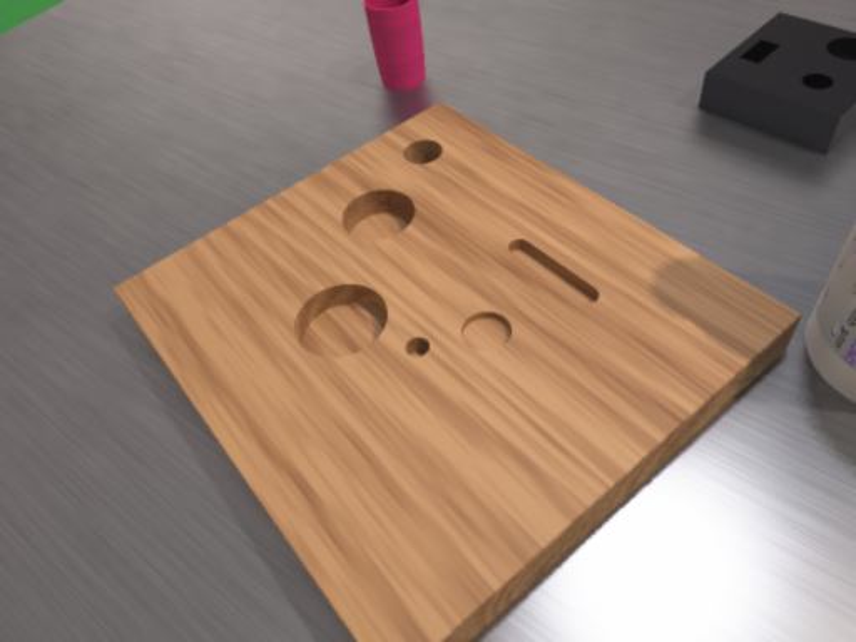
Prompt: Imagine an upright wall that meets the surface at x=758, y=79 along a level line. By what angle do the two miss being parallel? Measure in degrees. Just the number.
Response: 88

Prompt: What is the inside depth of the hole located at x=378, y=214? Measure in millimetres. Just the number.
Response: 14

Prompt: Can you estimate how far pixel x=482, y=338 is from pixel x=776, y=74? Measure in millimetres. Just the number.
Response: 220

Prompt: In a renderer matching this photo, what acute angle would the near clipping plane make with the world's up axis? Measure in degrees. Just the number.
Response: 50

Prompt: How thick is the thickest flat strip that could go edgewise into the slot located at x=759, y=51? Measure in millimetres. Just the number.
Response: 11

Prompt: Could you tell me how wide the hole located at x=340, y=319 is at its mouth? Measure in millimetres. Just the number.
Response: 39

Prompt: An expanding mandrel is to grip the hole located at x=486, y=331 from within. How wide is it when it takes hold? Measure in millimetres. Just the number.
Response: 20

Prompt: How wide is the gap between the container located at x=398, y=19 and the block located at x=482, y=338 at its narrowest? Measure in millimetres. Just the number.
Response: 53

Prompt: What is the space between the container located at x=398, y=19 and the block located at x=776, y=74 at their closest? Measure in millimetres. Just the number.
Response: 162

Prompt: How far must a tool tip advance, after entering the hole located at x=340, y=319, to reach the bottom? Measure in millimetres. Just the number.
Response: 12

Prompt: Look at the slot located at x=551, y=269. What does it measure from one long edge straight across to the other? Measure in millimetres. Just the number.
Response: 10

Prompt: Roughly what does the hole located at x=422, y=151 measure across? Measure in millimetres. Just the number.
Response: 20

